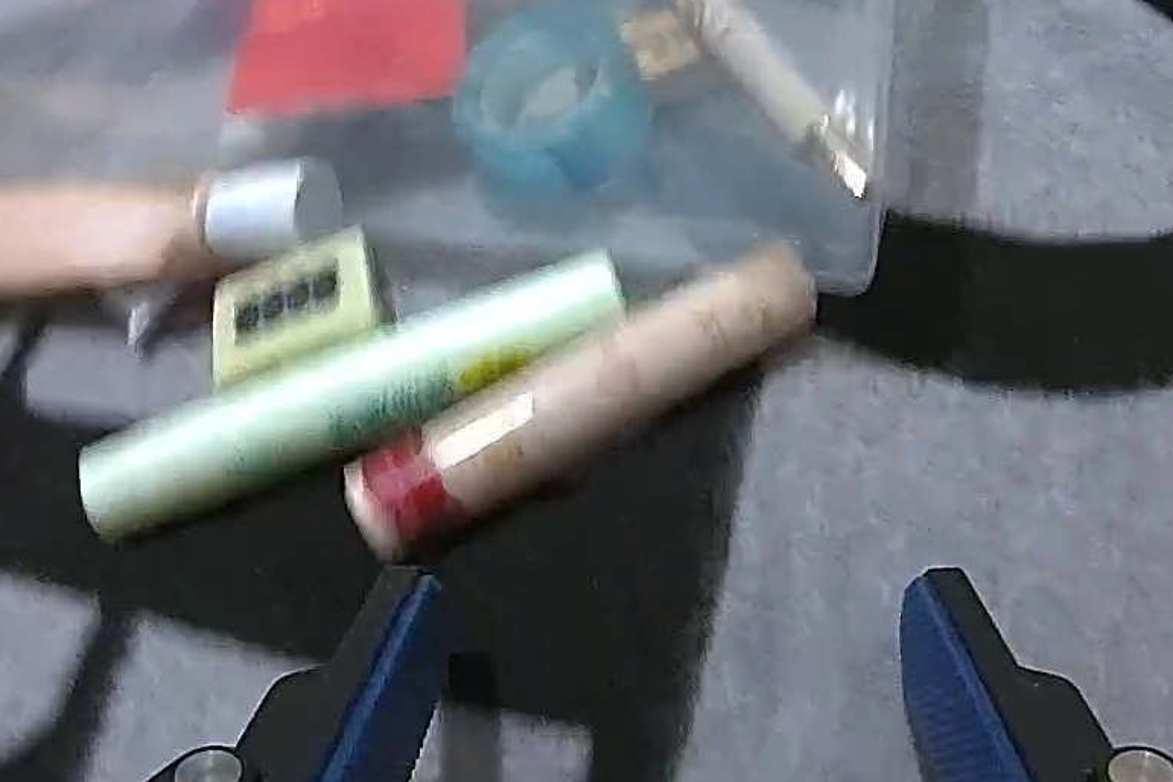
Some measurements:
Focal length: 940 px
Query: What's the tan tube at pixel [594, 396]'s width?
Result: About 1.7 cm
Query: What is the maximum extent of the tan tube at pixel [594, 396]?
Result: About 8.6 cm
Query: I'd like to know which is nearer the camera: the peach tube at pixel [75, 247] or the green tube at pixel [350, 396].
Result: The green tube
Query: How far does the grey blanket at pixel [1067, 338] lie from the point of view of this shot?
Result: About 15.7 cm
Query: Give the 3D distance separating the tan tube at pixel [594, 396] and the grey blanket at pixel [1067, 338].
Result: About 8.4 cm
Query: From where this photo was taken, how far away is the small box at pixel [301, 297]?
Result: About 16.6 cm
